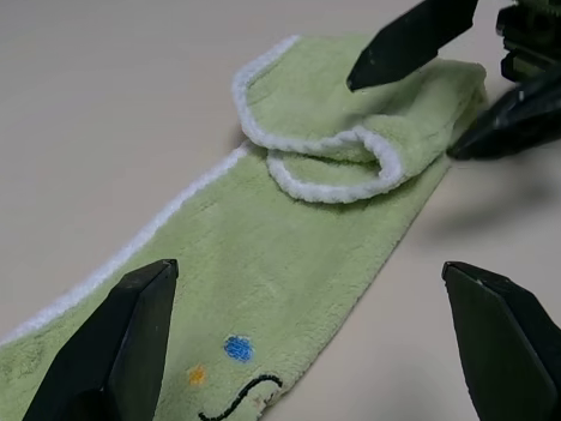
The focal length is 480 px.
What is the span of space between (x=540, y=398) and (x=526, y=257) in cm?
15.9

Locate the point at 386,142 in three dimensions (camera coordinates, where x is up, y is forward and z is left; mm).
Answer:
(34, 244, -53)

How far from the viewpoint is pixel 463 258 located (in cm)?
22.2

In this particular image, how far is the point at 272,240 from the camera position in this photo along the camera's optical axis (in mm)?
239

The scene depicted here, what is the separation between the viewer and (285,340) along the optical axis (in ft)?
0.63

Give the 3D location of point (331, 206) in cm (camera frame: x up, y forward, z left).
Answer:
(0.1, 25.1, -2.6)

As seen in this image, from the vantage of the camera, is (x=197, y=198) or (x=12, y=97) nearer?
(x=197, y=198)

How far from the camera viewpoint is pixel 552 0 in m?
0.20

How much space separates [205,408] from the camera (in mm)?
170

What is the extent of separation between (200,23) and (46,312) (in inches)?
14.63

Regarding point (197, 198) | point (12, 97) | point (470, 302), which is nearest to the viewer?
point (470, 302)

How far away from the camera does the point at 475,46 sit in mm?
380

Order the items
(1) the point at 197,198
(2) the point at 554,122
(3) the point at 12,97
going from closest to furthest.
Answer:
(2) the point at 554,122, (1) the point at 197,198, (3) the point at 12,97

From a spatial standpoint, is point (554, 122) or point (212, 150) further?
point (212, 150)

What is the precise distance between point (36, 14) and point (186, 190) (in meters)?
0.50

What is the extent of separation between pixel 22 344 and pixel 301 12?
1.325 ft

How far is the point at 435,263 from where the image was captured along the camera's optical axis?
22.2 cm

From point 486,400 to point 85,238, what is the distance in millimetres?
231

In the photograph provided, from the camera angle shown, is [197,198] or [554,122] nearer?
[554,122]

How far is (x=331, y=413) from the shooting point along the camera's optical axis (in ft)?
0.58

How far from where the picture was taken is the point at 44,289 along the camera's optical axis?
240 millimetres

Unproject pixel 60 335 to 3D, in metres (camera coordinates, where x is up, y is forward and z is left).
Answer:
(-0.057, 0.210, 0.101)

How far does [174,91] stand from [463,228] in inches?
10.15
